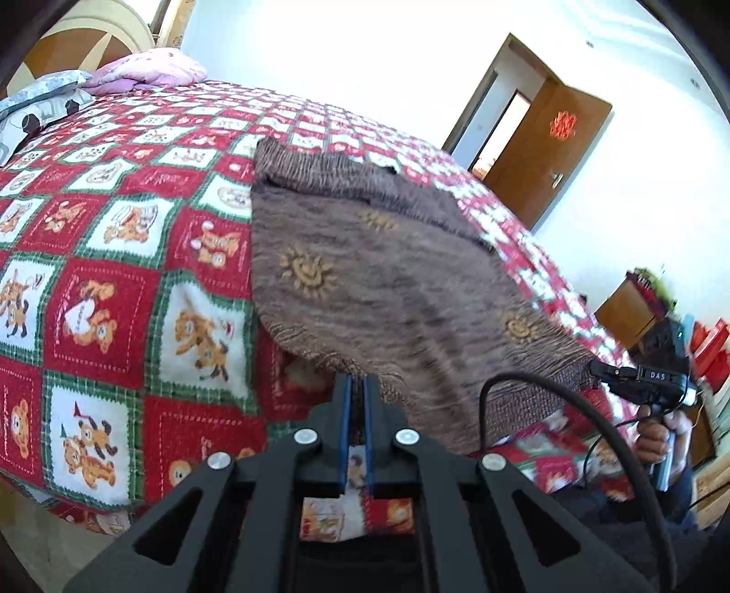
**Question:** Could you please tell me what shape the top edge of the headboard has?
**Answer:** The top edge of the headboard is curved, like an arch.

**Question:** what's the real distance pixel (515, 200) to the brown sweater at (393, 292)
(Unit: centimeters) A rough figure will do. Leave out the unit.
**Answer:** 280

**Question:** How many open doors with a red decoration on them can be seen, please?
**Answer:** One door

**Question:** Which one's nearer, pixel (515, 200) or pixel (251, 375)?
**Answer:** pixel (251, 375)

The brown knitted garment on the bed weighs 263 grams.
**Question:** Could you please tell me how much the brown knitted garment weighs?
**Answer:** 263 grams

**Question:** What's the range from the camera to the brown sweater at (393, 292)? (Unit: centimeters) A rough figure will do. Leave out the unit.
**Answer:** 27

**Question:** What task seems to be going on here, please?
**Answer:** Grippers seem to be handling or folding a garment laid out on a bed.

